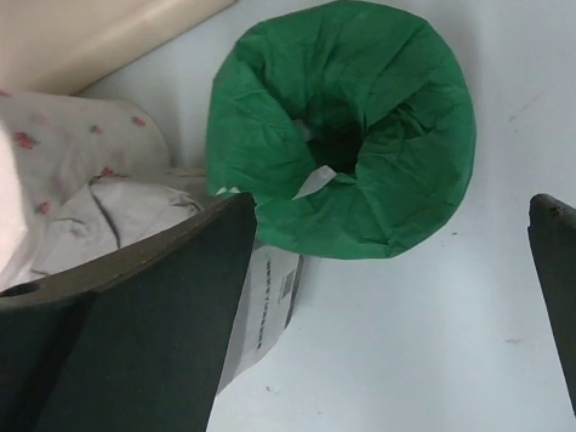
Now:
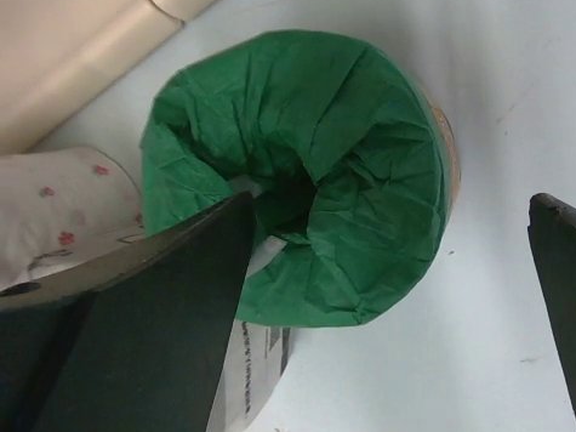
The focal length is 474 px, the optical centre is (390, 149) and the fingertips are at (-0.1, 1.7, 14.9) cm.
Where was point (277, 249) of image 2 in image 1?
[328, 177]
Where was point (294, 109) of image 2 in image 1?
[357, 64]
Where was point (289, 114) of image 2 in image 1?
[352, 68]
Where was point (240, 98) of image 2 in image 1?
[311, 51]
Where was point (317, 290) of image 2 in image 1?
[354, 223]
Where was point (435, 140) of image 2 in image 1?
[473, 104]
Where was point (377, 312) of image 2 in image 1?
[405, 247]
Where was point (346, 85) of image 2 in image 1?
[404, 50]
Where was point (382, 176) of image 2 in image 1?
[428, 125]
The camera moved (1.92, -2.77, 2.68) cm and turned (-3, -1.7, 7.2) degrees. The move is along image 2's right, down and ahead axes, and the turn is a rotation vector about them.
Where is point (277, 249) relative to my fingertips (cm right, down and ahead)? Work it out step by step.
Same point in image 1: (328, 177)
Lens distortion: small
Corrected for the turn = (328, 177) rotated by (3, 1.7, -7.2) degrees = (345, 159)
Shift in y = 159 - 249 = -90 px
Pixels from centre = 159 - 149 = 10 px
Depth = (focal length * move down - pixels from centre * move ahead) / shift = (474 * (-2.77) - 10 * 2.68) / (-90) = (-1312.98 - 26.8) / (-90) = -1339.78 / (-90) = 14.9 cm
Right of the camera = (x - centre x) * depth / focal length = (277 - 390) * 14.9 / 474 = -3.6 cm
Down from the camera = (y - centre y) * depth / focal length = (249 - 149) * 14.9 / 474 = 3.1 cm
Offset = (right, down, depth) - fingertips = (-3.6, 3.1, 14.9) - (-0.1, 1.7, 14.9) = (-3.5, 1.4, 0.0) cm
If I closed now, would that point be between the fingertips? maybe
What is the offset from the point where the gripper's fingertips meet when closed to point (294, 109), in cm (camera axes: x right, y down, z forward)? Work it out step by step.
Same point in image 1: (357, 64)
Lens distortion: small
Corrected for the turn = (357, 64) rotated by (3, 1.7, -7.2) degrees = (359, 42)
Shift in y = 42 - 109 = -67 px
Pixels from centre = 42 - 149 = -107 px
Depth = (focal length * move down - pixels from centre * move ahead) / shift = (474 * (-2.77) - (-107) * 2.68) / (-67) = (-1312.98 - (-286.76)) / (-67) = -1026.22 / (-67) = 15.3 cm
Right of the camera = (x - centre x) * depth / focal length = (294 - 390) * 15.3 / 474 = -3.1 cm
Down from the camera = (y - centre y) * depth / focal length = (109 - 149) * 15.3 / 474 = -1.3 cm
Offset = (right, down, depth) - fingertips = (-3.1, -1.3, 15.3) - (-0.1, 1.7, 14.9) = (-3.0, -3.0, 0.4) cm
If I closed now, would that point be between the fingertips? no
